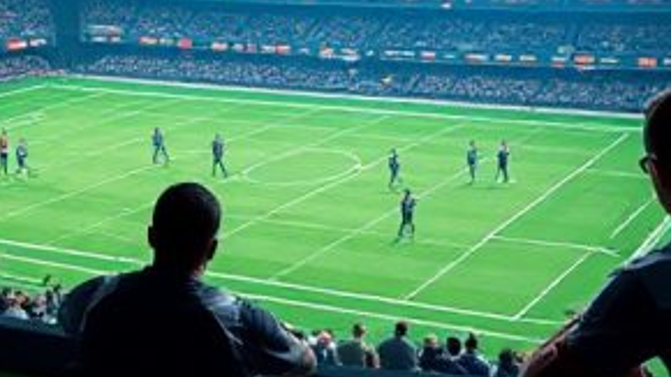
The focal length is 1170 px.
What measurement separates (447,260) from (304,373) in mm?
29441

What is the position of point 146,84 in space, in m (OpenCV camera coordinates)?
(-11.61, -6.40, 71.26)

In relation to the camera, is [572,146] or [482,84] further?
[482,84]

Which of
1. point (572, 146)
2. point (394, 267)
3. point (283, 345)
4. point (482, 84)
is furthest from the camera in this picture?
point (482, 84)

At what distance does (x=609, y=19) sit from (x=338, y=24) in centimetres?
1679

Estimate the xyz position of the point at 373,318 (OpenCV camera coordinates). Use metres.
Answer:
(0.91, 3.14, 28.81)

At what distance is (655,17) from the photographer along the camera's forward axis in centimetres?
6585

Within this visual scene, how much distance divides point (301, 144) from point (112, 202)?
41.6 feet

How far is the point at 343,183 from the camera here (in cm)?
4295

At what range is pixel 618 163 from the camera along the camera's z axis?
46423 millimetres

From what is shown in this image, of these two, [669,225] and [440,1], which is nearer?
[669,225]

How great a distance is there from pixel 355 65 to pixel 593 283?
41.1 meters

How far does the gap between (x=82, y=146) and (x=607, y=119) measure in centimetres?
2539

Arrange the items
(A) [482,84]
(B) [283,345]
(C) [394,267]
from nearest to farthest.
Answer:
(B) [283,345], (C) [394,267], (A) [482,84]

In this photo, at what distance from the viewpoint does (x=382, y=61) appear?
7003cm

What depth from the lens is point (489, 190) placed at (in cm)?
4216

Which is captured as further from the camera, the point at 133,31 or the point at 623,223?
the point at 133,31

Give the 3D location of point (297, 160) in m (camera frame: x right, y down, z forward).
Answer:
(-1.56, -1.13, 47.36)

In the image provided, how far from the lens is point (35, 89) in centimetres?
6879

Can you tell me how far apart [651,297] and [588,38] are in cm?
6437

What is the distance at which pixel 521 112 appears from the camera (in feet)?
198

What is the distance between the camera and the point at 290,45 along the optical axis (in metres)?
73.3

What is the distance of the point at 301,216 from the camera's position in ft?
126
